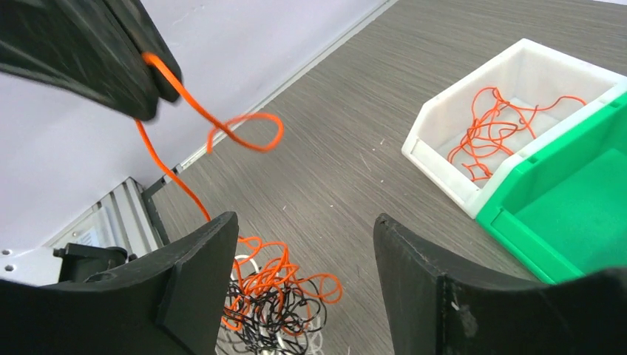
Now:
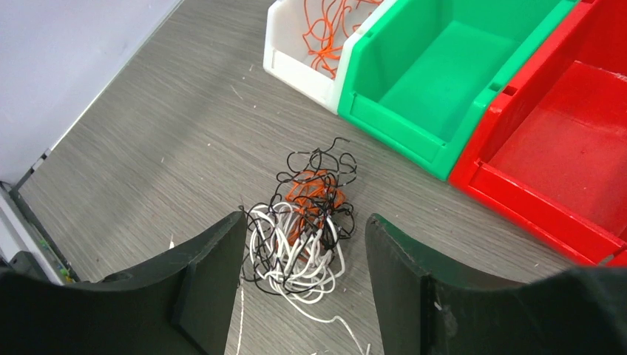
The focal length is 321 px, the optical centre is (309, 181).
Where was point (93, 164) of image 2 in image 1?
[219, 192]
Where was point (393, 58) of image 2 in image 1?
[545, 180]
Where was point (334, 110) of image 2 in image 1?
[471, 214]
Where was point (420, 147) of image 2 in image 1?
hidden
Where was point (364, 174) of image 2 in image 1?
hidden
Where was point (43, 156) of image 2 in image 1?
[173, 170]
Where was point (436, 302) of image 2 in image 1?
on the gripper
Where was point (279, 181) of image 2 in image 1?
hidden
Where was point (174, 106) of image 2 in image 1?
[301, 158]
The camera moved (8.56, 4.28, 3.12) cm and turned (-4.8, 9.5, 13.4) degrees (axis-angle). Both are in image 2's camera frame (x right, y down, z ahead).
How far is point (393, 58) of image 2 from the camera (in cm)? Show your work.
Match in image 1: (545, 180)
Lens distortion: small
With the camera's turn undone = (545, 180) rotated by (4.8, -9.5, -13.4) degrees = (465, 110)
Disparity in x = 465 - 393 = 72 px
Pixels from centre = 465 - 309 = 156 px
Depth = (focal length × move right - pixels from centre × move ahead) / disparity = (321 × 8.56 - 156 × 3.12) / 72 = (2747.76 - 486.72) / 72 = 2261.04 / 72 = 31.4 cm
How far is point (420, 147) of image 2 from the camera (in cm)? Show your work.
Match in image 1: hidden, so can't triangulate
Depth ≈ 25.9 cm
